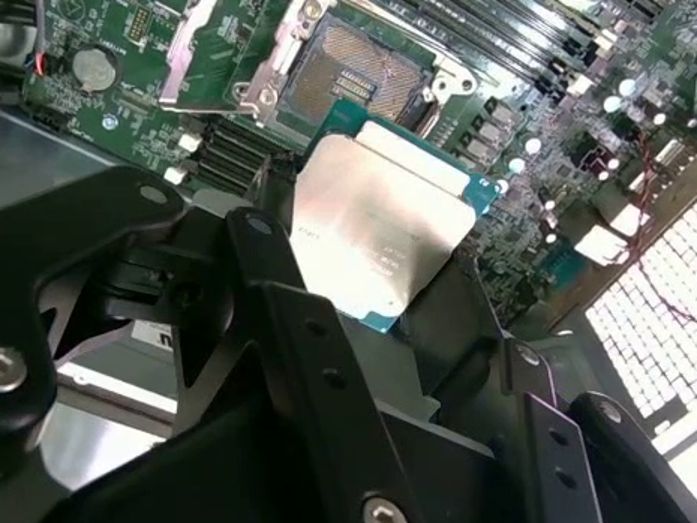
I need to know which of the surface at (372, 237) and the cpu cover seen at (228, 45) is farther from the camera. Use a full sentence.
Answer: Comparing how far the surface at (372, 237) and the cpu cover seen at (228, 45) are from the camera, the farther is the cpu cover seen at (228, 45).
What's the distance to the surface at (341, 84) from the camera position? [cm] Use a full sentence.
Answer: Looking through the camera, the surface at (341, 84) is about 28.6 centimetres away.
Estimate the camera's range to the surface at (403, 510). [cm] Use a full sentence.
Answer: The camera is separated from the surface at (403, 510) by 6.6 centimetres.
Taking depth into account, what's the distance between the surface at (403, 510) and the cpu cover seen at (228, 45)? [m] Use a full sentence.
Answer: Measured point to point, the surface at (403, 510) and the cpu cover seen at (228, 45) are 0.255 metres apart.
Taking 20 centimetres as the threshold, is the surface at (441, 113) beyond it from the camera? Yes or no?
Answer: Yes
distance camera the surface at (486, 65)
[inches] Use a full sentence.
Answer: In this image, the depth of the surface at (486, 65) is roughly 11.2 inches.
